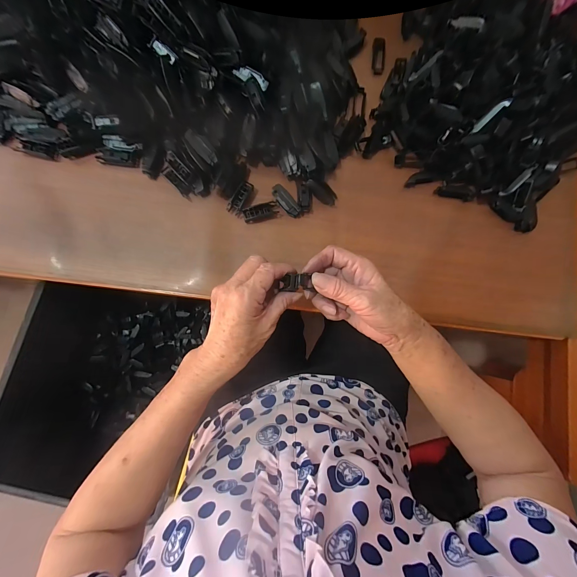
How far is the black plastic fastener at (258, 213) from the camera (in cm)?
38.2
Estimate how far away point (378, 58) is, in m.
0.421
